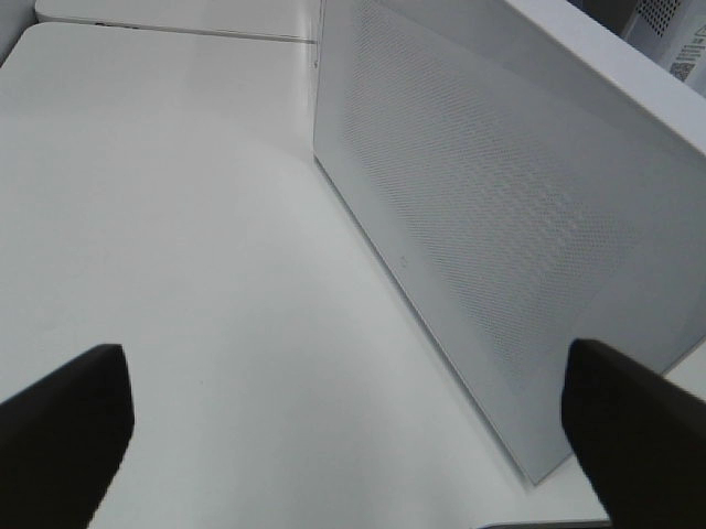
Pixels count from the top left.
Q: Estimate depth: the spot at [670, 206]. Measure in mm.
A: 205 mm
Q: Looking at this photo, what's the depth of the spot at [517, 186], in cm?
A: 27.8 cm
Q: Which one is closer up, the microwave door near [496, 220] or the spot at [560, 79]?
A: The spot at [560, 79]
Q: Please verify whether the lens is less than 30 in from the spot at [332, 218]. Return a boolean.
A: True
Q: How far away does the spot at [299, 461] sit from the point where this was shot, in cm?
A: 34.5 cm
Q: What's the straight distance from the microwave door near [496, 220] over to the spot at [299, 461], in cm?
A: 19.3 cm
